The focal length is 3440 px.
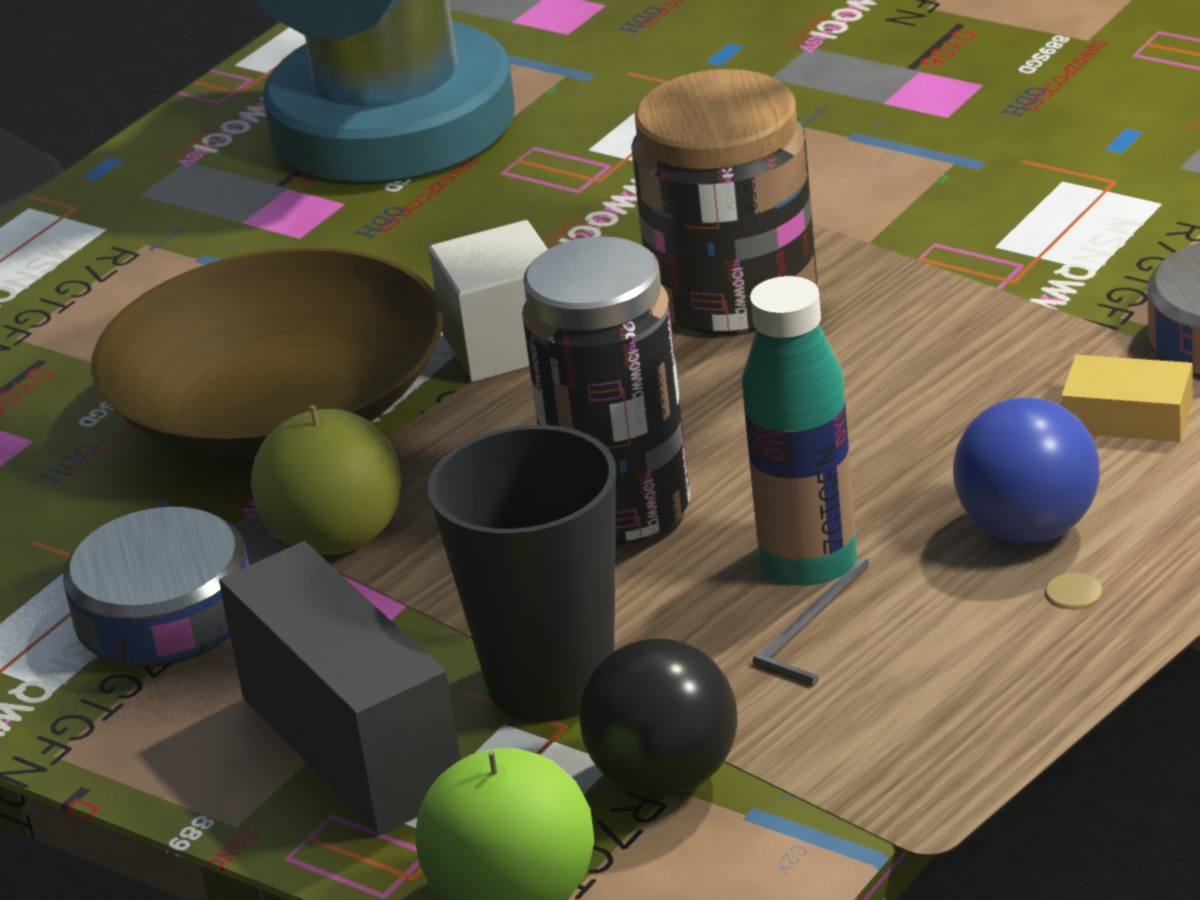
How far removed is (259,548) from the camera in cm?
164.6

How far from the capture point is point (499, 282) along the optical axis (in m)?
1.722

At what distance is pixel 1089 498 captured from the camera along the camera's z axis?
1.558 m

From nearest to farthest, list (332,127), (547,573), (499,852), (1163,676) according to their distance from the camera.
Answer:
(499,852), (547,573), (332,127), (1163,676)

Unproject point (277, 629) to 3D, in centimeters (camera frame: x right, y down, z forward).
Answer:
(-13.8, 7.7, 147.6)

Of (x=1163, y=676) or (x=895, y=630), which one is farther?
(x=1163, y=676)

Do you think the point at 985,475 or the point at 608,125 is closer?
the point at 985,475

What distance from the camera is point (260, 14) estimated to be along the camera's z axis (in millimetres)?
3685

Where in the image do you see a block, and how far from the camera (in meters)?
[1130, 397], 1.634 meters

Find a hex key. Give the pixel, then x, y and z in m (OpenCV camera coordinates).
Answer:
(800, 623), at (0.090, 0.078, 1.544)

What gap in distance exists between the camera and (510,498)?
1.519 metres

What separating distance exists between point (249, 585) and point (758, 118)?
384 millimetres

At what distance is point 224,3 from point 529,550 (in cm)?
236.1

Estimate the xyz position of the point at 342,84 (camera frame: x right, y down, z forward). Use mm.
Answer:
(-145, -205, 1933)

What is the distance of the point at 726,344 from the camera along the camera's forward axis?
1.752m

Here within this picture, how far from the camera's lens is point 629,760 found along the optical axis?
142.4 cm

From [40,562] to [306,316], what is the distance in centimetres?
21.7

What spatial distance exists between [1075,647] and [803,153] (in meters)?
0.337

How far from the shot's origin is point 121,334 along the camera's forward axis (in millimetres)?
1755
